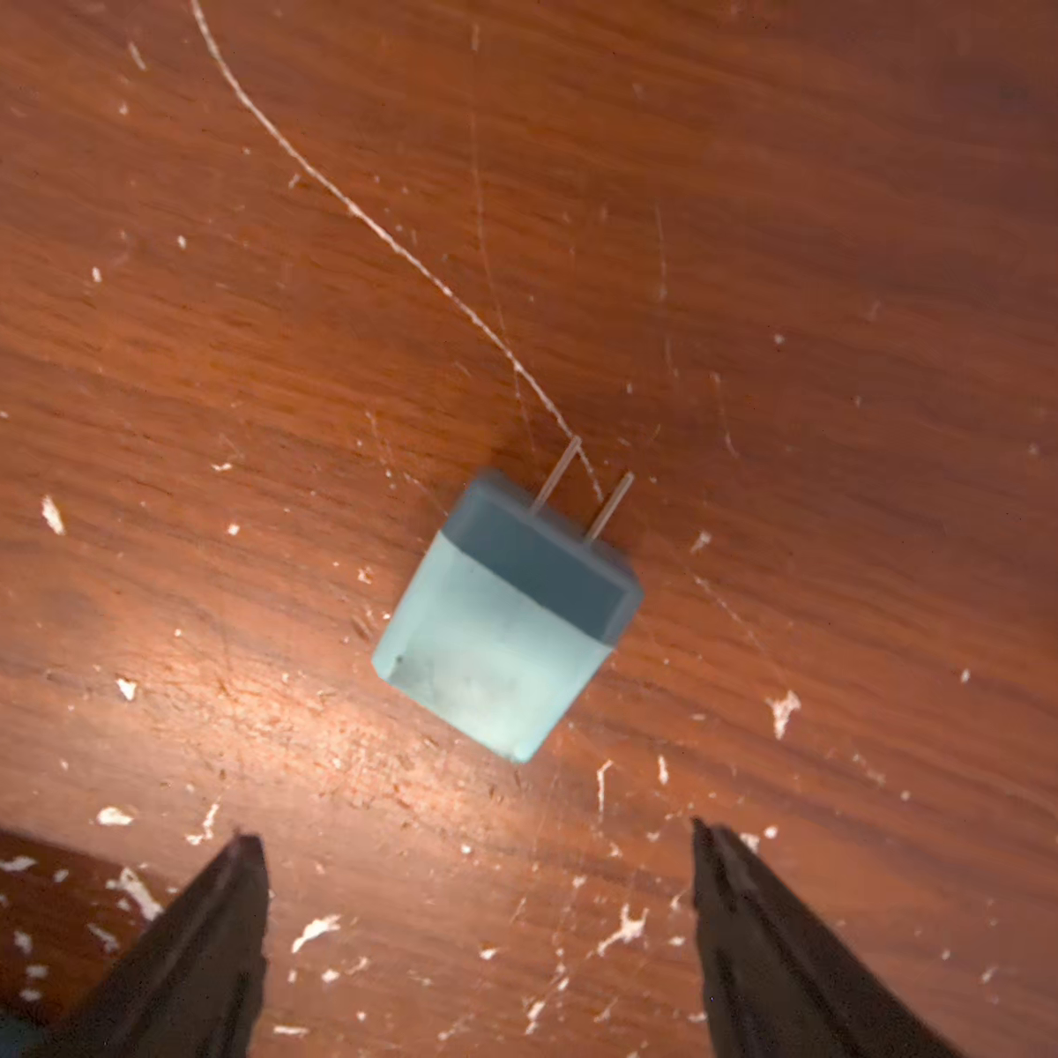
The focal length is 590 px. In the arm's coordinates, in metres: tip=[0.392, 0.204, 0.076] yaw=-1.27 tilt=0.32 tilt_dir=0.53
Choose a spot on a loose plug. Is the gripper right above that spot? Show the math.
Loose plug: pixel (504, 623)
Going straight down, the gripper lands at: (473, 710)
Error right in the picture ≈ 0.007 m
Error up in the picture ≈ 0.030 m
Picture right, in the arm's axes = (cos(yaw), sin(yaw)) = (cos(-1.27), sin(-1.27)) = (0.296, -0.955)
Picture up, in the arm's axes = (-sin(yaw), cos(yaw)) = (0.955, 0.296)
Move = error right × picture right + error up × picture up = 0.007 × (0.296, -0.955) + 0.030 × (0.955, 0.296) = (0.031, 0.002) m
New position = tip + move = (0.392, 0.204) + (0.031, 0.002) = (0.423, 0.206) m
Distance to move = √(0.031² + 0.002²) = 0.031 m
Lined up (within 0.02 m)? 0.031 ≥ 0.02, so no
